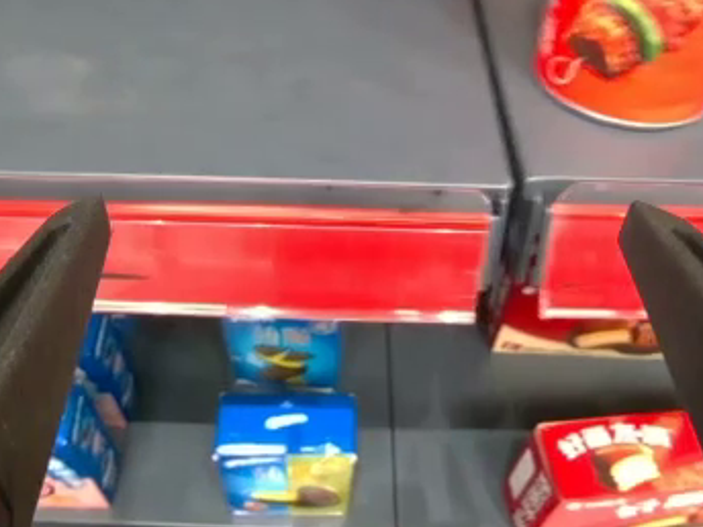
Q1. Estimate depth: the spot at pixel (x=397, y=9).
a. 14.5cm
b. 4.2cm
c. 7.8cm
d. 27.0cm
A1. d.

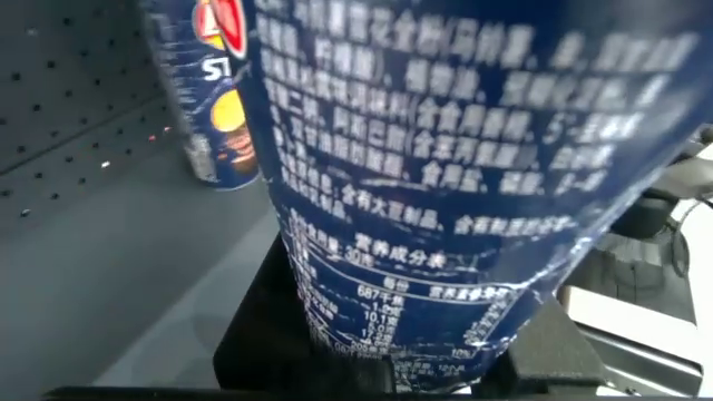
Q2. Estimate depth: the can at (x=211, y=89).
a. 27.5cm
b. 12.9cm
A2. a.

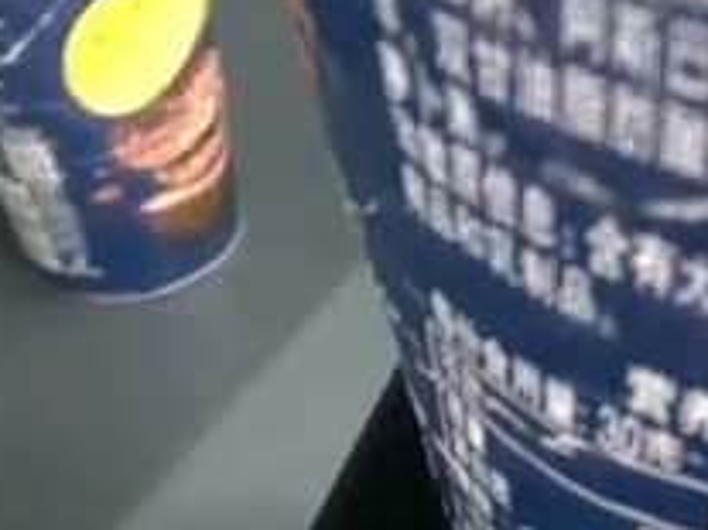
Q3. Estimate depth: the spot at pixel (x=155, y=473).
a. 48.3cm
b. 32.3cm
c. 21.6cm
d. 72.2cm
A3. b.

